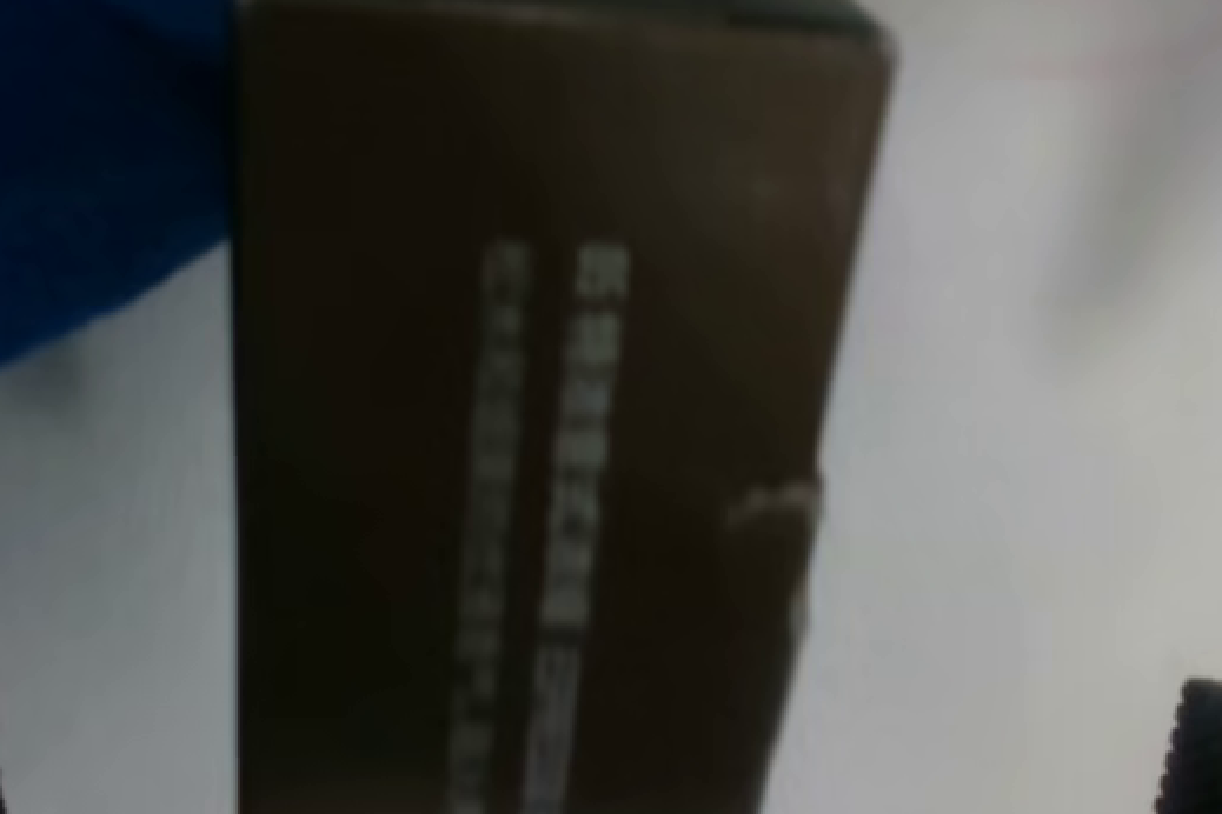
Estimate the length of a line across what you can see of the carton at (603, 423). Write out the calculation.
Physical size ≈ 3.1 cm
Opposite edges: (237, 415), (820, 428)
Size in pixels = sqrt((820 - 237)^2 + (428 - 415)^2) = 583 px
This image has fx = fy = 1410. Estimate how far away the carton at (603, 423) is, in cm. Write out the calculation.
Distance from the camera = focal length * physical size / size in pixels = 1410 * 3.1 / 583 = 7.5 cm
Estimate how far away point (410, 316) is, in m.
0.071
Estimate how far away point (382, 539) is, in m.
0.076
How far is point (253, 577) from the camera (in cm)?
7.7
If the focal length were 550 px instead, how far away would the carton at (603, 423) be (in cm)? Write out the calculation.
Distance from the camera = focal length * physical size / size in pixels = 550 * 3.1 / 583 = 2.9 cm
